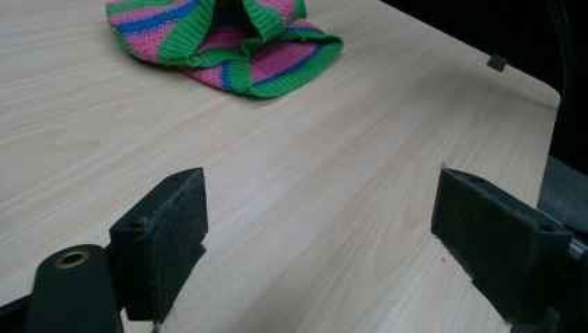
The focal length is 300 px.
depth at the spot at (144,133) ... 191 millimeters
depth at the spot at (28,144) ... 167 millimeters
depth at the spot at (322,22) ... 358 millimeters
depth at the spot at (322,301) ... 145 millimeters
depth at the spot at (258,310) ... 137 millimeters
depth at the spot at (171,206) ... 73 millimeters
